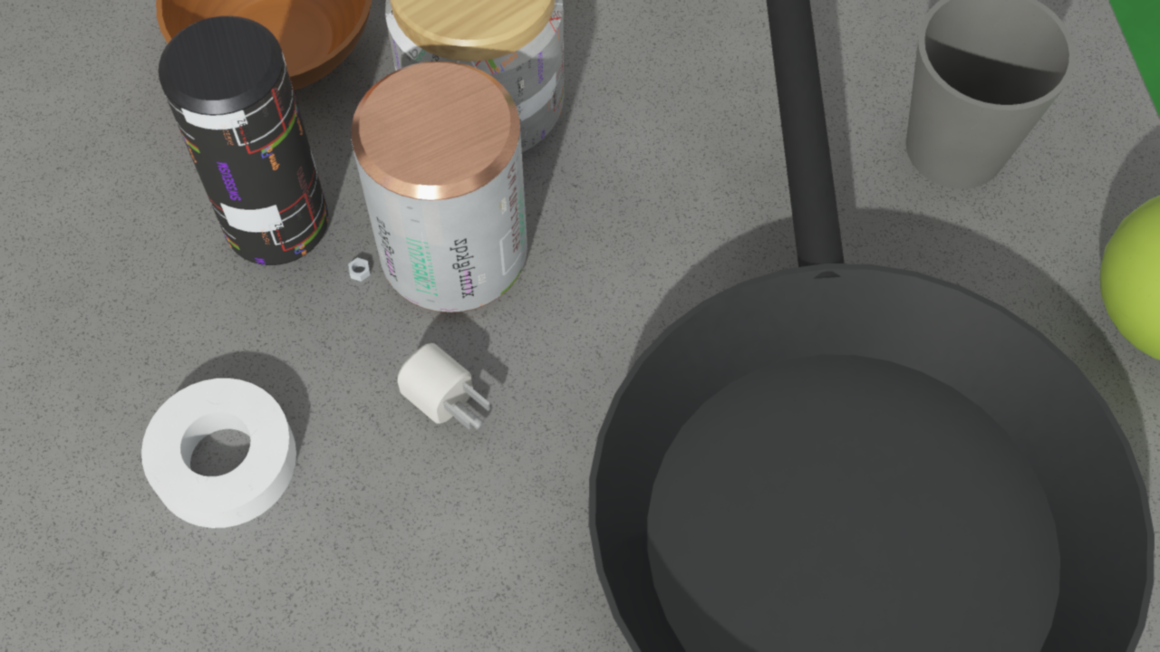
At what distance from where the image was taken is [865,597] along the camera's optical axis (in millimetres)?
626

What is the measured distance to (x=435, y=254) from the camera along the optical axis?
64.3cm

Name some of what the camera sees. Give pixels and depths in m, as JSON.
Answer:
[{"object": "plug", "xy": [439, 387], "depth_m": 0.644}]

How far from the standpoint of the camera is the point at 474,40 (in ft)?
2.144

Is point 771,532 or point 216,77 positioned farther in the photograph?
point 771,532

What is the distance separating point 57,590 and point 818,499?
0.345m

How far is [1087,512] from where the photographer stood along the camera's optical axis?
2.060ft

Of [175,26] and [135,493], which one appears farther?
[175,26]

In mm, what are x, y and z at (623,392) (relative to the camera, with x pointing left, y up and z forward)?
(-19, -30, 627)

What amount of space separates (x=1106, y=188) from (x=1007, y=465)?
17.2cm

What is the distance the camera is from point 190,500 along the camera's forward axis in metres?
0.631

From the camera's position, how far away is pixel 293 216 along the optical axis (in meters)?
0.676

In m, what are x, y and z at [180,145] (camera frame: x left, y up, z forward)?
(0.210, 0.095, 0.743)

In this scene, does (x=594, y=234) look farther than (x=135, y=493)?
Yes

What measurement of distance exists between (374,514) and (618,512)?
0.115 meters

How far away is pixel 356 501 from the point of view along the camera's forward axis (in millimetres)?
651

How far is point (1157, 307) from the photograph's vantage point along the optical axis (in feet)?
2.085

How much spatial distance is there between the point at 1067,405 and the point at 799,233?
14.4 cm
